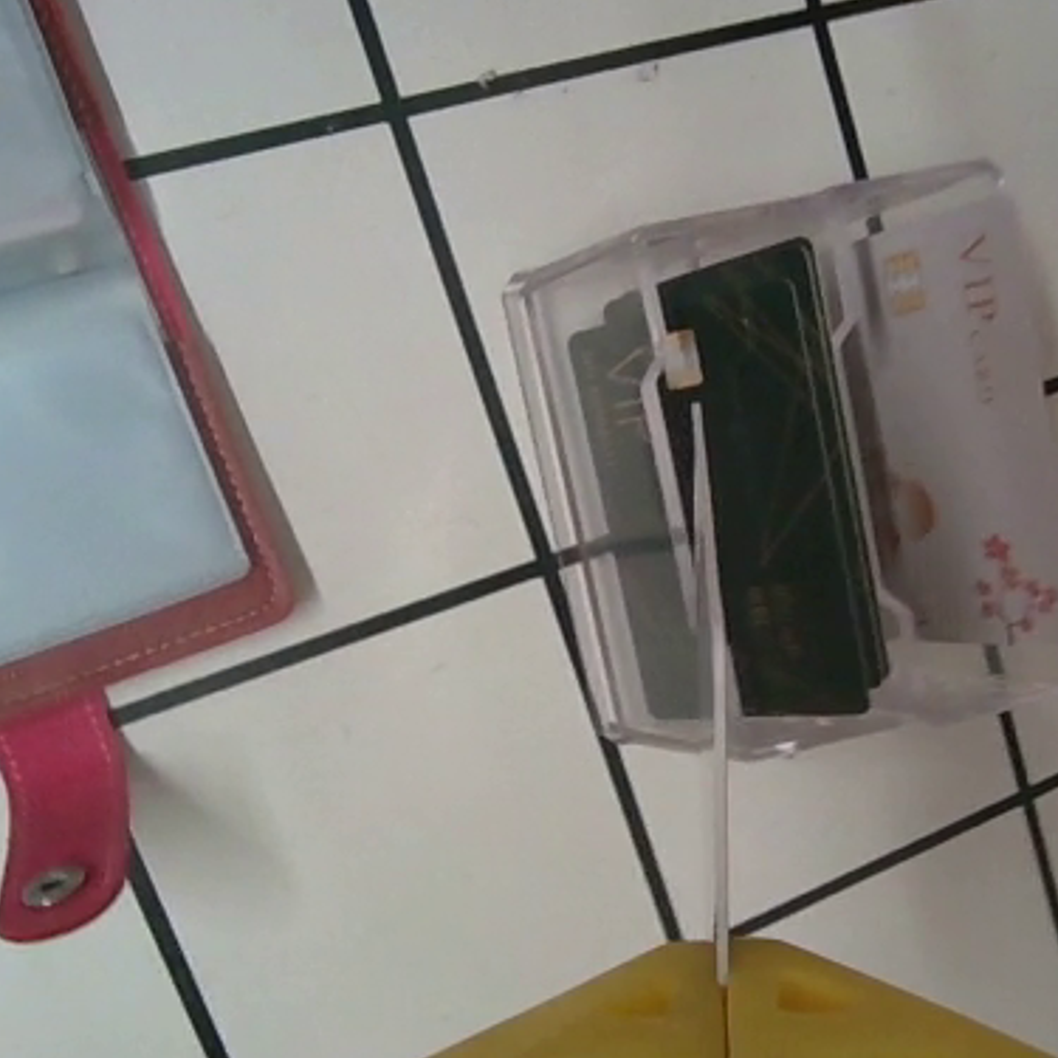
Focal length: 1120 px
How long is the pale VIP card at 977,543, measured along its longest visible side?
about 8.4cm

